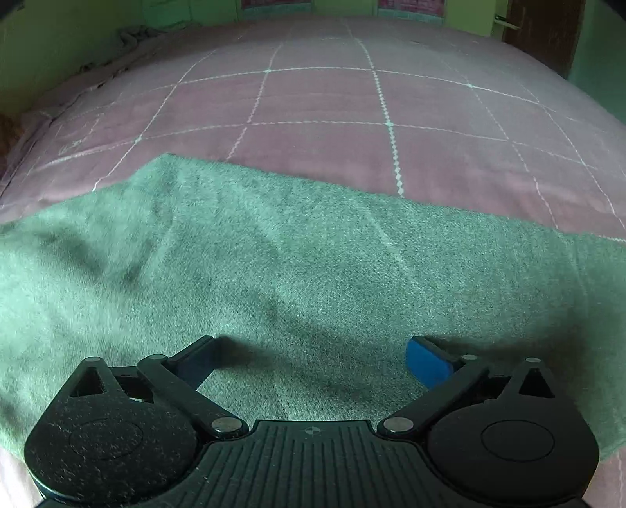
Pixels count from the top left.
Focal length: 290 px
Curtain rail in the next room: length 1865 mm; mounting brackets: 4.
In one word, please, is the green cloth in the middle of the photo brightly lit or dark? Bright
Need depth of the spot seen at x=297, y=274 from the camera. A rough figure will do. Depth: 15 cm.
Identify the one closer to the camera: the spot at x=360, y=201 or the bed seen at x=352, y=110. The spot at x=360, y=201 is in front.
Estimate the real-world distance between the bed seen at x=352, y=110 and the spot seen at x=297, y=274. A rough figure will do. About 22 cm.
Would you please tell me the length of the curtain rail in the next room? 1865 mm
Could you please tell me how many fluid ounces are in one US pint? 16 US fluid ounces
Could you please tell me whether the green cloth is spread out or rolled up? The green cloth is spread out over the pink cover.
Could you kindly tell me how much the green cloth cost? The photo can't show its price.
